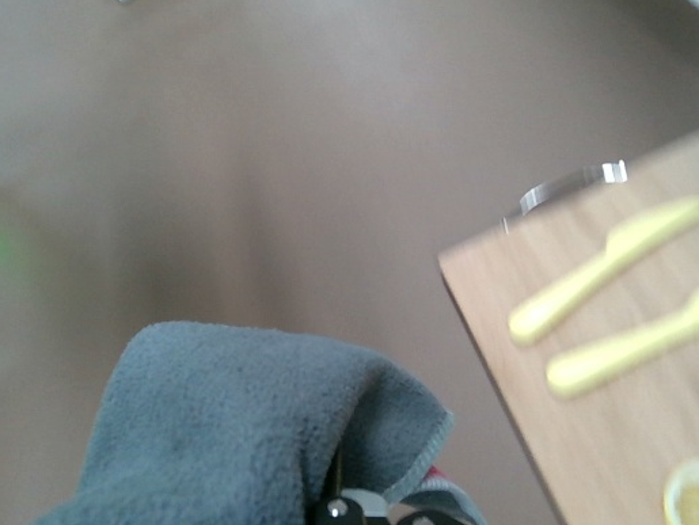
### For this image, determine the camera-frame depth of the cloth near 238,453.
4.1 inches

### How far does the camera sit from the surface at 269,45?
27.7 inches

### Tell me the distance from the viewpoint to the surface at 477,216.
18.6 inches

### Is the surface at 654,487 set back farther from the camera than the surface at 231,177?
No

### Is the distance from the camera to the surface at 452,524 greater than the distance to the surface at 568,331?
No

